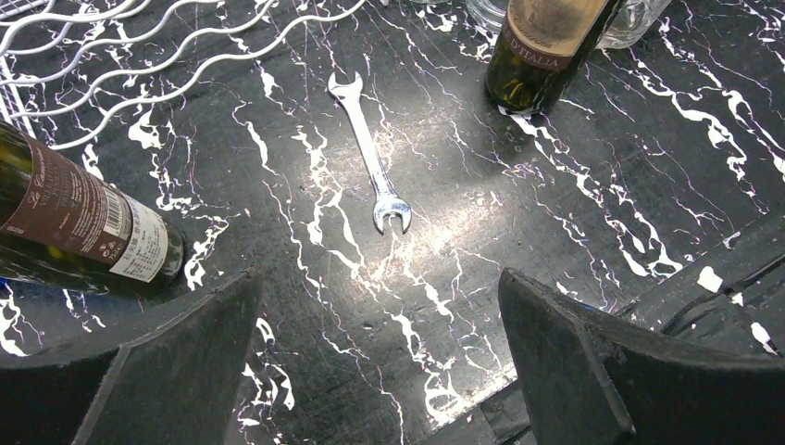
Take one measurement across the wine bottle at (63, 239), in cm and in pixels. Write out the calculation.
Real size ≈ 6.9 cm
Endpoints: (37, 283), (100, 180)
Size in the image = √((100 - 37)² + (283 - 180)²) = 121 px
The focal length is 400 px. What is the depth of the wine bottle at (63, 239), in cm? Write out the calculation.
Distance = focal length × real size / size in the image = 400 × 6.9 / 121 = 22.8 cm
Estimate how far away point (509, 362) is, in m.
0.314
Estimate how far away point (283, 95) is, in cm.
38.7
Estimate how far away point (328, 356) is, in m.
0.315
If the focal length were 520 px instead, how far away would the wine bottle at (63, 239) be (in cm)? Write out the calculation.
Distance = focal length × real size / size in the image = 520 × 6.9 / 121 = 29.7 cm
